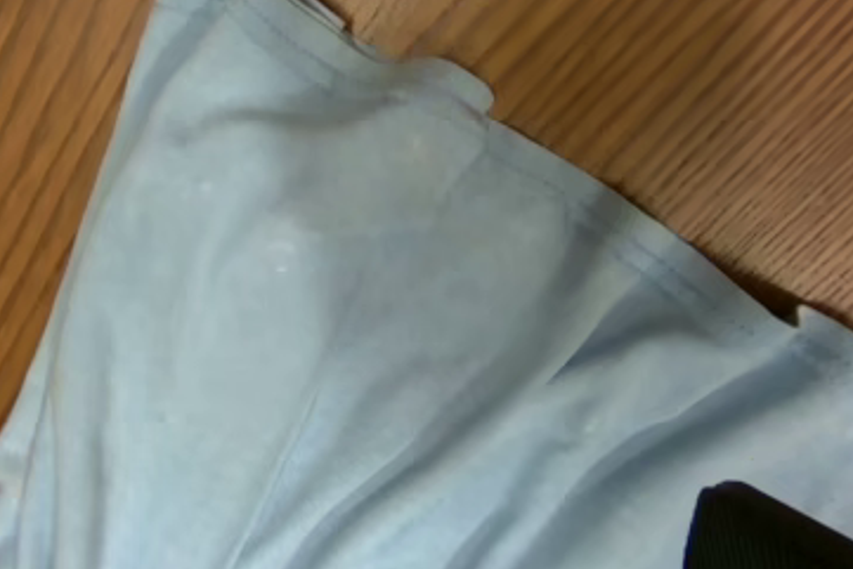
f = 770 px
Is the cloth at pixel column 402, row 383 still farther away than 0.3 metres along the line the tool tip is pointing? Return JSON. -> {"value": false}
Check whether the end effector's approach axis comes within 0.04 metres of the cloth at pixel column 402, row 383. Return JSON. -> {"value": false}
